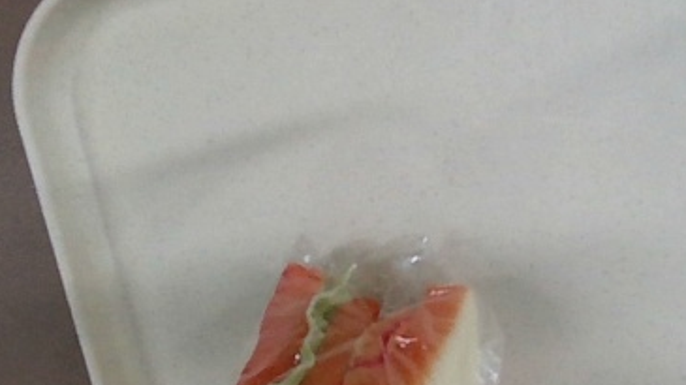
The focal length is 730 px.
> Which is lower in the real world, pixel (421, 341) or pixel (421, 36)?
pixel (421, 36)
